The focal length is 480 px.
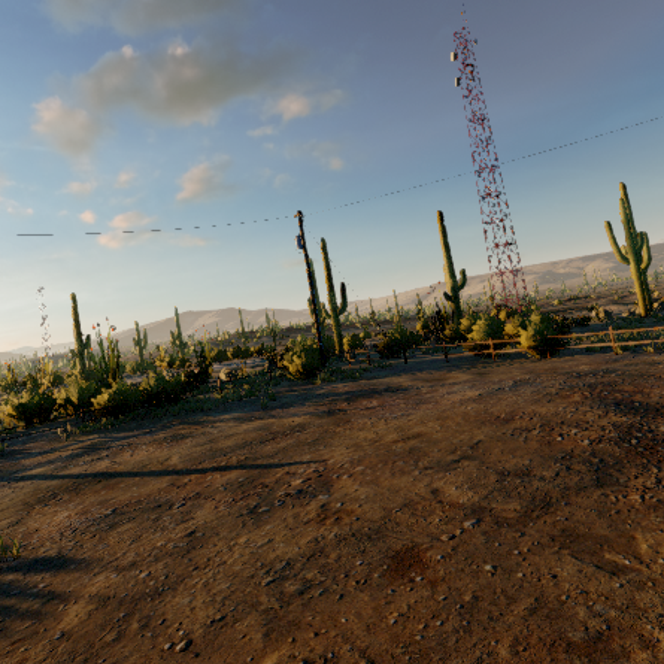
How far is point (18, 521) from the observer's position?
28.1 feet

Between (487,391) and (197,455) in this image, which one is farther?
(487,391)

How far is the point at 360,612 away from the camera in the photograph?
160 inches

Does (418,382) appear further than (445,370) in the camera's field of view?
No

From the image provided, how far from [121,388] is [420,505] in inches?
633

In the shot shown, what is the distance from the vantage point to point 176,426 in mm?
15961

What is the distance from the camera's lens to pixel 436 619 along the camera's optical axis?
3.72 meters

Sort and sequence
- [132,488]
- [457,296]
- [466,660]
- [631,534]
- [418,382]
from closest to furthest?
1. [466,660]
2. [631,534]
3. [132,488]
4. [418,382]
5. [457,296]

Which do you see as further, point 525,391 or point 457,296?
point 457,296

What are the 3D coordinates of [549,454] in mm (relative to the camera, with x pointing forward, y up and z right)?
(6662, -1720, 3095)

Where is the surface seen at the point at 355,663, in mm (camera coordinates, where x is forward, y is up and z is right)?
(3475, -2246, 188)

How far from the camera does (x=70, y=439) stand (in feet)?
55.8

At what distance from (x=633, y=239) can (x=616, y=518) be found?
32108 millimetres

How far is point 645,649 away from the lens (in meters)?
2.96

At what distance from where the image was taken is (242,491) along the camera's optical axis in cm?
787

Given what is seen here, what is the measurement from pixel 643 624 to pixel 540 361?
15502mm

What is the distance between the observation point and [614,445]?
21.3ft

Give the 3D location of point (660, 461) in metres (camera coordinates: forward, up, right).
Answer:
(5.68, -1.59, 4.03)

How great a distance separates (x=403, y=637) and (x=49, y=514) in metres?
7.21

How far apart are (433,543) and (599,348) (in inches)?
622

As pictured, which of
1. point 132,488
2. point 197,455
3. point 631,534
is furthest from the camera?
point 197,455

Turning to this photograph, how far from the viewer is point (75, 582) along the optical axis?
5.78m

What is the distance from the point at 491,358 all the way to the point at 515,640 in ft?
62.0
